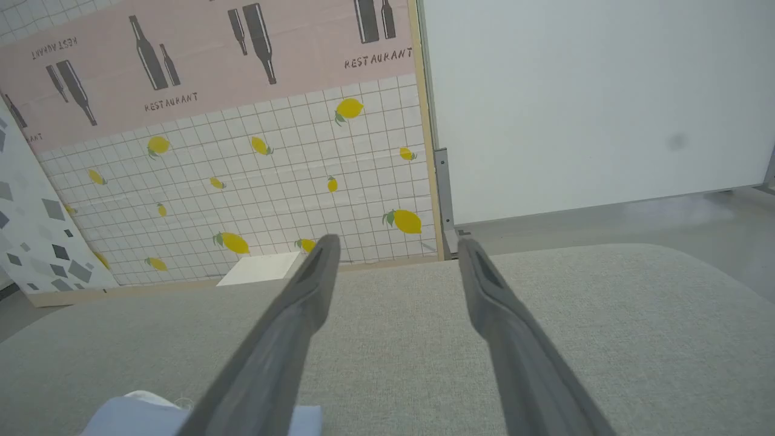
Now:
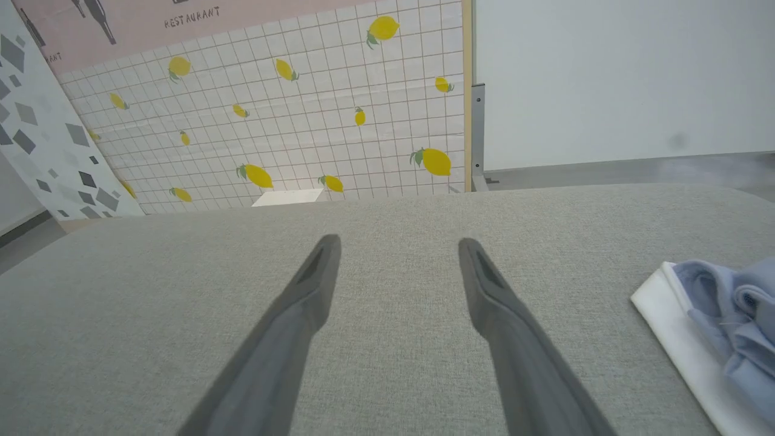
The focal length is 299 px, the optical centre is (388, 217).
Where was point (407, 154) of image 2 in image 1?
[379, 216]
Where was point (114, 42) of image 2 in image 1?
[94, 124]
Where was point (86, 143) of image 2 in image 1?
[61, 217]
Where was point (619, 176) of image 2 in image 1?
[580, 223]
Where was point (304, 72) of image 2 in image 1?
[278, 147]
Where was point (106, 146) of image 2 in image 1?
[82, 220]
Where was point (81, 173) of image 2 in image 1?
[54, 246]
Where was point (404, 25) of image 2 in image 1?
[367, 105]
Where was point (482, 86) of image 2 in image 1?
[444, 150]
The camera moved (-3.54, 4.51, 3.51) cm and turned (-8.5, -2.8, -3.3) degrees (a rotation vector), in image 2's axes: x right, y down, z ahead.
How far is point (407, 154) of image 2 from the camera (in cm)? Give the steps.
Same point in image 1: (379, 216)
Lens distortion: small
Without the rotation = (379, 216) rotated by (8.5, 2.8, 3.3) degrees = (395, 171)
Shift in y = 171 − 154 = 17 px
Pixels from centre = 171 − 217 = -46 px
Depth = (focal length × move down − pixels from centre × move ahead) ÷ shift = (299 × 4.51 − (-46) × 3.51) ÷ 17 = (1348.49 − (-161.46)) ÷ 17 = 1509.95 ÷ 17 = 88.8 cm
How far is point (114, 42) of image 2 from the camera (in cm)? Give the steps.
Same point in image 1: (94, 124)
Lens distortion: too large to triangulate
Depth ≈ 82.8 cm
